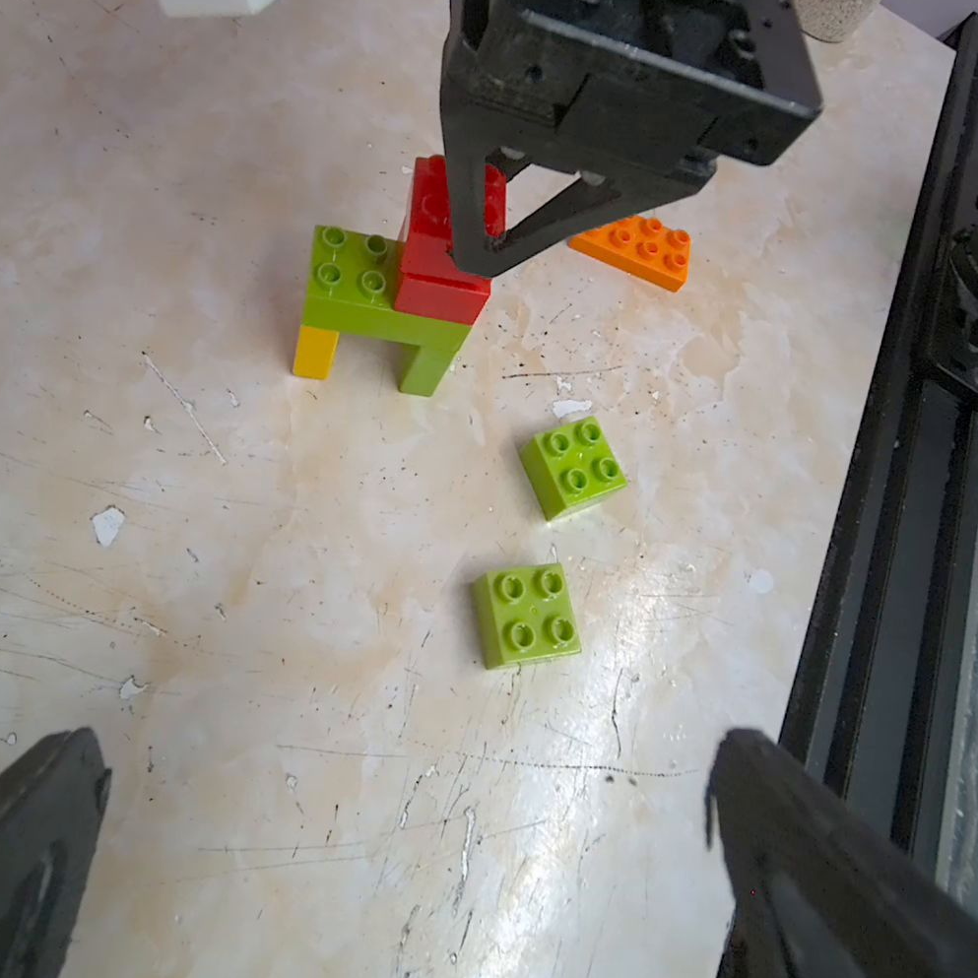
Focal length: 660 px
planar TCP move to the long green brick near (346, 290) = 1.7 centimetres to the left / 1.2 centimetres up
depth at the orange brick near (635, 246) = 35.3 centimetres
TCP move to the half-built giraffe near (427, 286) (L/R, U/D, F/B) = 1.2 centimetres to the right / 1.6 centimetres up / 16.0 centimetres forward
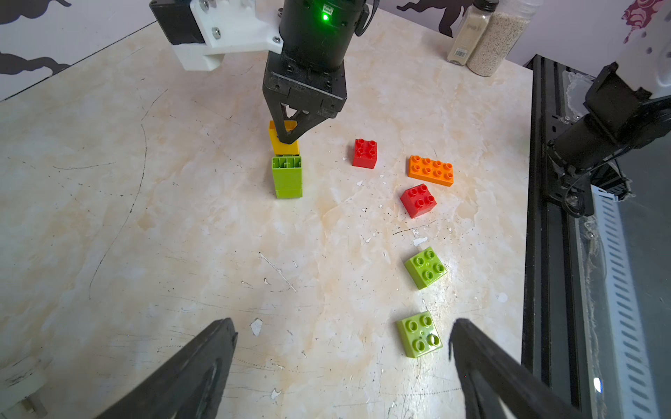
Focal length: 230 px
depth at the giraffe near (287, 177) = 26.0 centimetres
